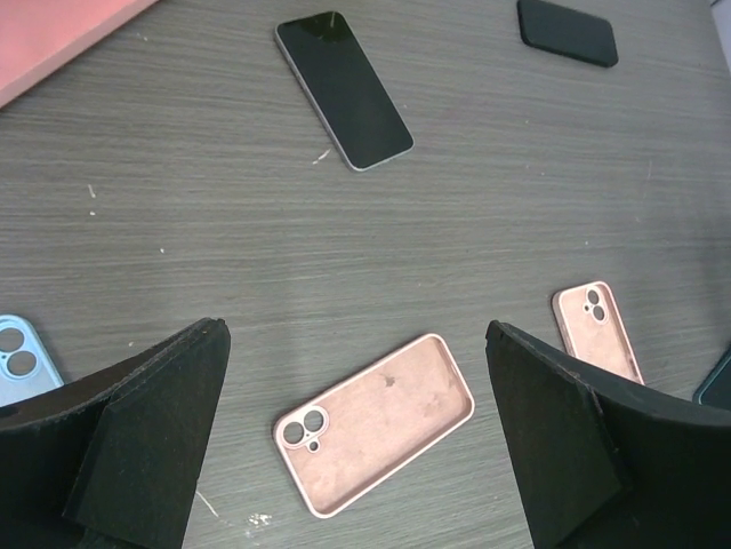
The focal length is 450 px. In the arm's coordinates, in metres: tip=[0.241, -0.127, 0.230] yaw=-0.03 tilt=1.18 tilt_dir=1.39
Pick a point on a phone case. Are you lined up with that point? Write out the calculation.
Phone case: at (390, 412)
Going straight down, the gripper lands at: (263, 373)
Error right in the picture: about 0.105 m
Error up in the picture: about -0.030 m
Picture right, in the arm's axes = (cos(yaw), sin(yaw)) = (cos(-0.03), sin(-0.03)) = (1.000, -0.030)
Picture up, in the arm's axes = (-sin(yaw), cos(yaw)) = (0.030, 1.000)
Move = error right * picture right + error up * picture up = 0.105 * (1.000, -0.030) + (-0.030) * (0.030, 1.000) = (0.104, -0.033) m
Goal = tip + move = (0.241, -0.127) + (0.104, -0.033) = (0.345, -0.160) m
Distance to move = sqrt(0.104^2 + (-0.033)^2) = 0.109 m
Lined up (within 0.02 m)? 0.109 >= 0.02, so no
